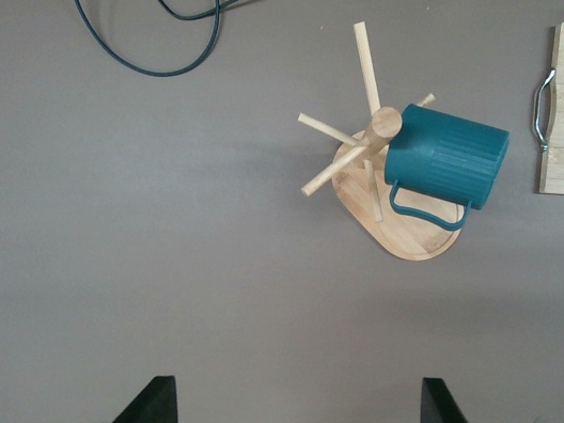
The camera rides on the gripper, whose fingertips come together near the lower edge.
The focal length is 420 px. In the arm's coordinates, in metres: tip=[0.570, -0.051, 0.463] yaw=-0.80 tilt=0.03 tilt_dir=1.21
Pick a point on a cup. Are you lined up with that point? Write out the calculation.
Cup: at (443, 156)
Spot straight below the gripper: (322, 268)
Gap right in the picture ≈ 0.115 m
Gap up in the picture ≈ 0.127 m
Picture right, in the arm's axes = (cos(yaw), sin(yaw)) = (cos(-0.80), sin(-0.80)) = (0.697, -0.717)
Picture up, in the arm's axes = (-sin(yaw), cos(yaw)) = (0.717, 0.697)
Move = gap right × picture right + gap up × picture up = 0.115 × (0.697, -0.717) + 0.127 × (0.717, 0.697) = (0.171, 0.006) m
New position = tip + move = (0.570, -0.051) + (0.171, 0.006) = (0.741, -0.045) m
Length of the move = √(0.171² + 0.006²) = 0.171 m
Lined up (within 0.02 m)? 0.171 ≥ 0.02, so no
